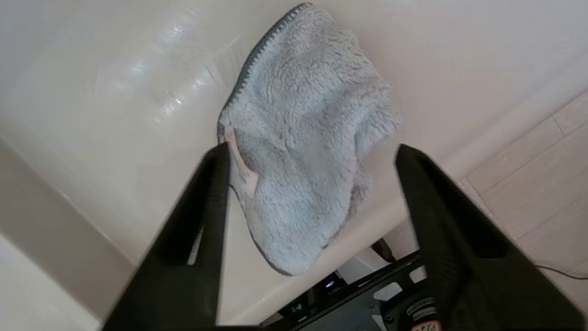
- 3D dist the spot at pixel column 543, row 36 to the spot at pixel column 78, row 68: 30.6 centimetres.
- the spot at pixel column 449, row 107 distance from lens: 23.2 centimetres.
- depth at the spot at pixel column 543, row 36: 21.5 centimetres.
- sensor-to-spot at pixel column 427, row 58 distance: 22.4 centimetres.
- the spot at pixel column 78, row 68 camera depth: 24.5 centimetres.
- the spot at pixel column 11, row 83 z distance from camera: 25.0 centimetres.
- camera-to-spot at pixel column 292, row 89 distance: 19.2 centimetres.
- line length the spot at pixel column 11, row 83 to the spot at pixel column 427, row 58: 29.1 centimetres.
